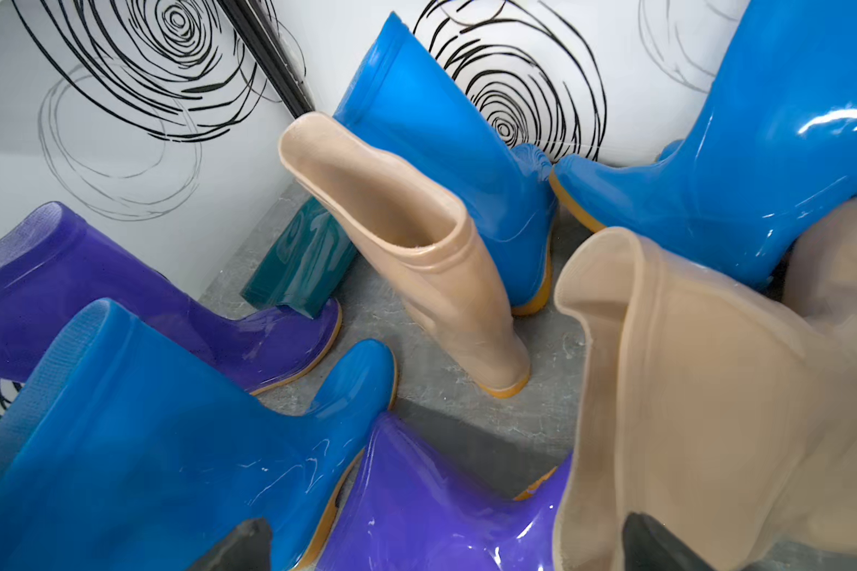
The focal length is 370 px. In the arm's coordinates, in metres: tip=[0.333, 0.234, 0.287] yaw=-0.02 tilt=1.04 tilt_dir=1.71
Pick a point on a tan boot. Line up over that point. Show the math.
Tan boot: pixel (729, 397)
Where the gripper would land: (519, 557)
Gap right in the picture ~ 0.112 m
Gap up in the picture ~ 0.057 m
Picture right, in the arm's axes = (cos(yaw), sin(yaw)) = (cos(-0.02), sin(-0.02)) = (1.000, -0.020)
Picture up, in the arm's axes = (-sin(yaw), cos(yaw)) = (0.020, 1.000)
Move = gap right * picture right + gap up * picture up = 0.112 * (1.000, -0.020) + 0.057 * (0.020, 1.000) = (0.113, 0.055) m
Target = tip + move = (0.333, 0.234) + (0.113, 0.055) = (0.446, 0.289) m
Length of the move = sqrt(0.113**2 + 0.055**2) = 0.126 m
Lined up before the move (within 0.02 m)? 0.126 >= 0.02, so no
